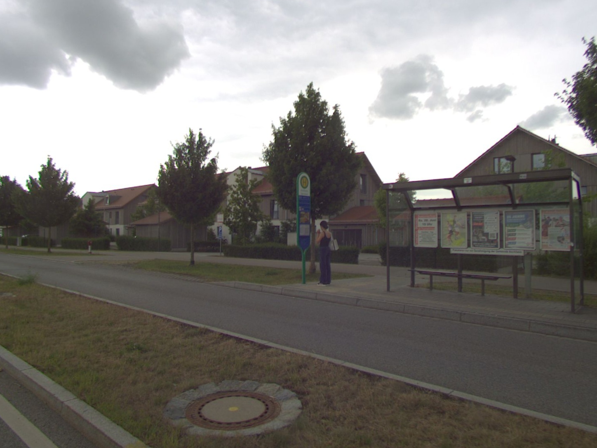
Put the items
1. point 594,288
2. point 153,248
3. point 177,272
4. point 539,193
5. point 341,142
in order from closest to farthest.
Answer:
point 594,288
point 341,142
point 177,272
point 539,193
point 153,248

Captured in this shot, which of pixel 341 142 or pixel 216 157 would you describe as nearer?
pixel 341 142

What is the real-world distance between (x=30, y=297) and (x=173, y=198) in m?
10.6

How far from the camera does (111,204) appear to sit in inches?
2845

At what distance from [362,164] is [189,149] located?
30.6 ft

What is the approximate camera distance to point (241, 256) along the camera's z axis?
85.7 feet

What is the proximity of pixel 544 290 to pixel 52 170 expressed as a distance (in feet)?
112

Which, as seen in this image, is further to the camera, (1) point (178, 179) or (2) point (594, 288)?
(1) point (178, 179)

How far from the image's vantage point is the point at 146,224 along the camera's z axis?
117 feet

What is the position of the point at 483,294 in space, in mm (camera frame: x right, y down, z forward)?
(4242, 1580, 9712)

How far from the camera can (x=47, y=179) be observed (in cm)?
3169

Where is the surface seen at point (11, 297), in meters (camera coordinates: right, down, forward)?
(-5.80, 1.45, 8.08)

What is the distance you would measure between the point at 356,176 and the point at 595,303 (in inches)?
301

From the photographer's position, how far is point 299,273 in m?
15.7

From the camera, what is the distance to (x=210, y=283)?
11.8m

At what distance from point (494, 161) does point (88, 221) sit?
45.0 m

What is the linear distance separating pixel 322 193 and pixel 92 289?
839cm

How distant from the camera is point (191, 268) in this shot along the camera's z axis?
1869cm

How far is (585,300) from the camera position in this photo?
8.73m

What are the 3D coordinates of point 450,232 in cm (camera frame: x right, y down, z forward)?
(375, 19, 1033)

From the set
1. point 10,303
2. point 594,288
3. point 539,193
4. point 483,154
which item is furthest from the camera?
point 483,154

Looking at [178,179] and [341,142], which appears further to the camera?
[178,179]

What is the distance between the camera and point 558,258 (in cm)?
1448
